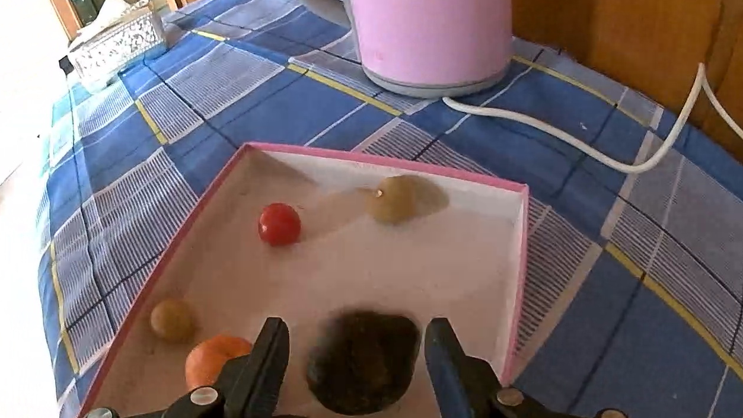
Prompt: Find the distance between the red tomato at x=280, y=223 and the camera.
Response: ~0.207 m

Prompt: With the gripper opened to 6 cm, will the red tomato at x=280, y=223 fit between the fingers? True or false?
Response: true

